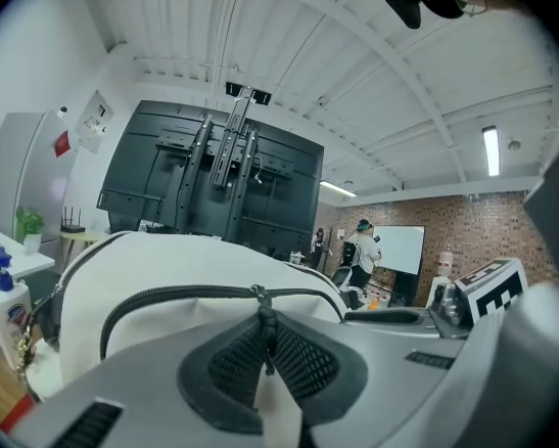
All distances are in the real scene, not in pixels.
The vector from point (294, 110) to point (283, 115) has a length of 21 centimetres.
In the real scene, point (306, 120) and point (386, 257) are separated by 333 centimetres, point to point.
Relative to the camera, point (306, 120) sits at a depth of 228 centimetres.
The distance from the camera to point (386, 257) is 318 centimetres.
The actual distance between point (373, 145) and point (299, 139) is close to 252 centimetres.
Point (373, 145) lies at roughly 254 centimetres from the camera.
